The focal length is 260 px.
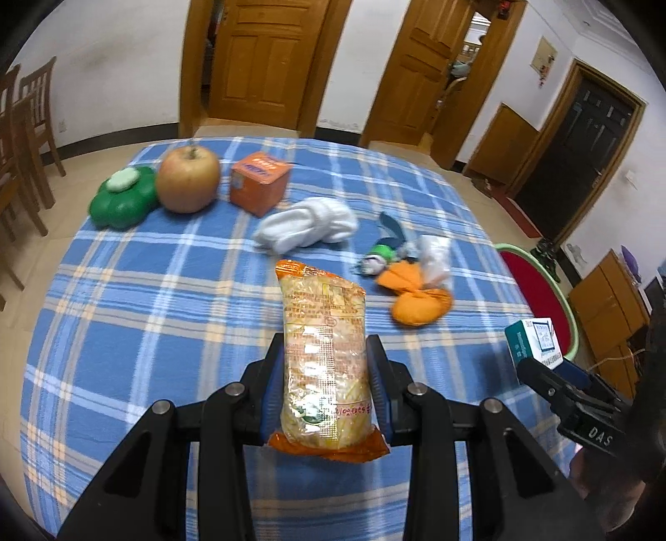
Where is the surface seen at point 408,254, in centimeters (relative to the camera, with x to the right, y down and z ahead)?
(7.5, -1.9, 23.4)

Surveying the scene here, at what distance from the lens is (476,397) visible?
0.174 meters

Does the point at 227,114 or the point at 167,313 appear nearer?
the point at 167,313

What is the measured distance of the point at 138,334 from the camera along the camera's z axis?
0.460 ft

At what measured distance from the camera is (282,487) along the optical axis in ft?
0.357

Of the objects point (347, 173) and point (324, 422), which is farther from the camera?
point (347, 173)

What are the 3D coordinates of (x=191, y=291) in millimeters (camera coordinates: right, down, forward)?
(-106, 13, 175)

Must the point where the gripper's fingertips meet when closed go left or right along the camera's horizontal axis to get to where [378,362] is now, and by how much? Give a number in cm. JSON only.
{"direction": "right", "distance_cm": 1.9}

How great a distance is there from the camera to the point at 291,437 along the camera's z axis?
84 mm

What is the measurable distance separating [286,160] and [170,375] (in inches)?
11.70

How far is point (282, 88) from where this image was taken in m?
1.517

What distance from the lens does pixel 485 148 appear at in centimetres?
192.4

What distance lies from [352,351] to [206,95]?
243.1 cm

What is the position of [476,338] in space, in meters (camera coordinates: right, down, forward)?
(0.143, 0.061, 0.214)

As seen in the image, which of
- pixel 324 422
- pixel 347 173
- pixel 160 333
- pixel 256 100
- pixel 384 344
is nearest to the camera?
pixel 324 422

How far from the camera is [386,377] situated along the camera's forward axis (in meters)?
0.083

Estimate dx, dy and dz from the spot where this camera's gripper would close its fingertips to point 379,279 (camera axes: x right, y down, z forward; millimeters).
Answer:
(42, -31, 82)

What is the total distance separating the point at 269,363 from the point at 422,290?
162mm

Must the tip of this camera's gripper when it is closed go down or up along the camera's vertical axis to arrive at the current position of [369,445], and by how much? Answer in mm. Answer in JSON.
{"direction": "down", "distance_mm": 37}

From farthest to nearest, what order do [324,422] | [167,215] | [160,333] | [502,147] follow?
1. [502,147]
2. [167,215]
3. [160,333]
4. [324,422]

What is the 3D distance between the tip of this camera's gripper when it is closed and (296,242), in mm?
103

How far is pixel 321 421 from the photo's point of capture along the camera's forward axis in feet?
0.291

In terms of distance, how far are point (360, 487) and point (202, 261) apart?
0.673 feet

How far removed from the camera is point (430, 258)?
9.19 inches

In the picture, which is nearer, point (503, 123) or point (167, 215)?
point (167, 215)

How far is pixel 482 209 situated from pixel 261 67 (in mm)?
2068

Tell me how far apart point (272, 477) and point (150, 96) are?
198.7 centimetres
